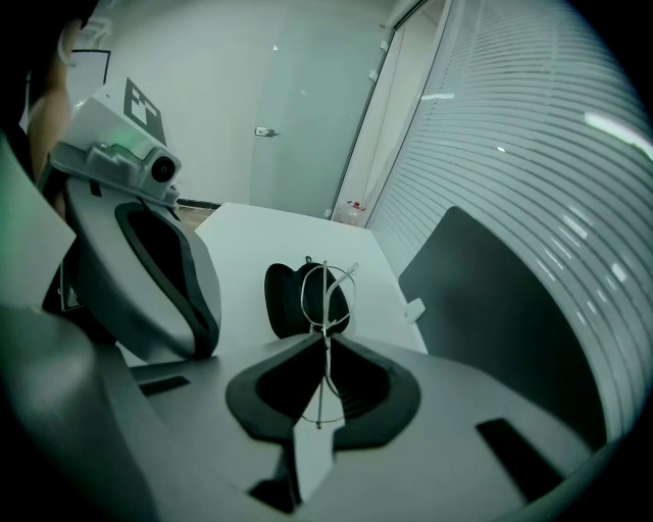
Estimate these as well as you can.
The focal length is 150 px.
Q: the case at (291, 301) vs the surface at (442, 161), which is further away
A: The surface at (442, 161).
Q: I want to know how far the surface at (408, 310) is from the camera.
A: 31.0 cm.
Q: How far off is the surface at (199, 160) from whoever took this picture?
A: 106.9 cm.
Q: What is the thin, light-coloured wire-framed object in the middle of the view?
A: It is a pair of glasses.
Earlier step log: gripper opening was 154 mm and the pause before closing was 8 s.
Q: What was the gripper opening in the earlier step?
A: 154 mm
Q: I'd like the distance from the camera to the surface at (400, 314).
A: 32.2 cm.
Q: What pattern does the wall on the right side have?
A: It has many thin, light horizontal stripes, like closed window blinds.
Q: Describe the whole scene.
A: A wide-angle view looks across a white table in a room with pale walls and a slatted surface on the right. Wire-framed glasses and an open black case are in the middle, near the dark-padded gripper at the bottom. On the left is another grey device with a camera and a black-and-white marker, and a person's arm is behind it.
